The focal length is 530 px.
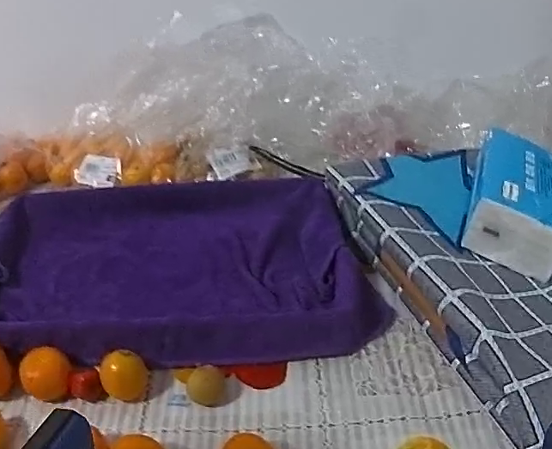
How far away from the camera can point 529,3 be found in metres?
0.608

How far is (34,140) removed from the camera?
670mm

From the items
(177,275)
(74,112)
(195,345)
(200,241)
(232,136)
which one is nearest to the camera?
(195,345)

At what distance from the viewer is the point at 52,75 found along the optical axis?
64.7cm

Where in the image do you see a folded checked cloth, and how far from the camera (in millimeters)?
(531,307), 388 millimeters

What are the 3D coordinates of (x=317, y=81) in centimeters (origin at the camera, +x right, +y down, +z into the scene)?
(4.9, -17.7, 63.3)

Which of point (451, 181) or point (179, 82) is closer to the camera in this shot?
point (451, 181)

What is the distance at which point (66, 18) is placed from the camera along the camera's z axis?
0.610 metres

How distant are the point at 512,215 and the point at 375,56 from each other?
0.322 metres

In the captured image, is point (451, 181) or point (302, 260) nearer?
point (302, 260)

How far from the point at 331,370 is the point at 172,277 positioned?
0.556 feet

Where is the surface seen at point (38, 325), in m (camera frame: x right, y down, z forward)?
(-0.178, 0.072, 0.360)

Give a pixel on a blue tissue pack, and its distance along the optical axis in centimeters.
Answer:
(518, 204), 41.0 centimeters

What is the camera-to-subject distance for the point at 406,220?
1.491ft

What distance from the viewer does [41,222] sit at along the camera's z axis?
1.714ft

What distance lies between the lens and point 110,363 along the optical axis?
340mm

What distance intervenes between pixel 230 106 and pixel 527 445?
490 mm

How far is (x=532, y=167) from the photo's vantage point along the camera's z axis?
1.515 ft

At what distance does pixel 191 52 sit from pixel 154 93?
0.221ft
